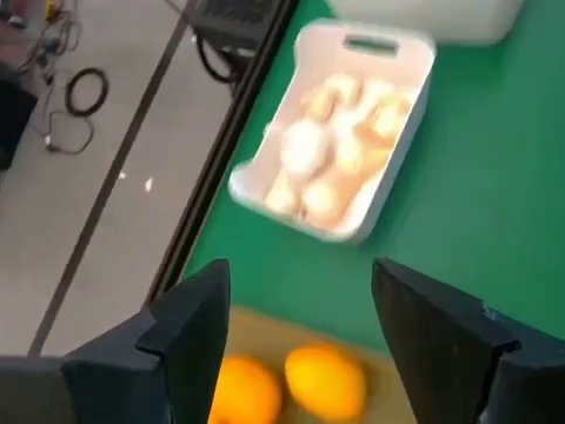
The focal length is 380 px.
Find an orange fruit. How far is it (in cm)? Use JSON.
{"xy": [326, 381], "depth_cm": 32.5}
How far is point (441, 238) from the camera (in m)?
0.364
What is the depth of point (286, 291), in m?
0.413
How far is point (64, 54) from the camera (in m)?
2.129
